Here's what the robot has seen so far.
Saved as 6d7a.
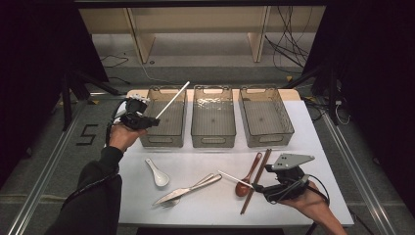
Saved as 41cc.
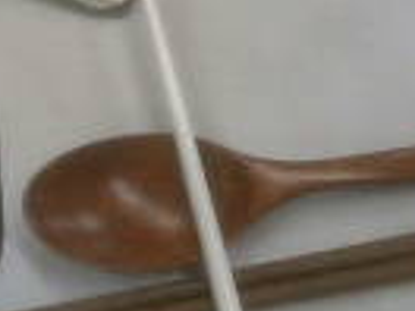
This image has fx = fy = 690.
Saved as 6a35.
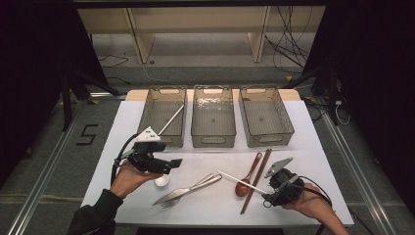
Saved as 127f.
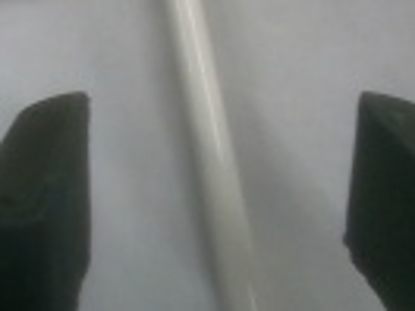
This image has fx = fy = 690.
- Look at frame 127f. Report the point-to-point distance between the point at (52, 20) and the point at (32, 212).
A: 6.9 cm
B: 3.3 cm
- A
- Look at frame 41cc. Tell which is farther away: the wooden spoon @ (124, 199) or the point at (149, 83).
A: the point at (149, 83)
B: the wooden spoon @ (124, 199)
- A
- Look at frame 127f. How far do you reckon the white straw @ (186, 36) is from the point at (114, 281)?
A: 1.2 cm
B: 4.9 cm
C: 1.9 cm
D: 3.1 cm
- B
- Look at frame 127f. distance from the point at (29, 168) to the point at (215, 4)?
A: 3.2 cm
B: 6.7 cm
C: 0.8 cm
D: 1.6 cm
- B
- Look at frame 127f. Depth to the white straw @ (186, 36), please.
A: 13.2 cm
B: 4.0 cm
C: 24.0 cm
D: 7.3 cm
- A
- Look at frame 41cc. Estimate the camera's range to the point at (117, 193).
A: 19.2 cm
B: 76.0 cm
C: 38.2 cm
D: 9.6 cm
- A
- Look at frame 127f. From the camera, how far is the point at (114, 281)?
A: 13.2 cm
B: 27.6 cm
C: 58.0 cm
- A
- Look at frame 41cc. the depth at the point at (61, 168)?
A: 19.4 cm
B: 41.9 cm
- A
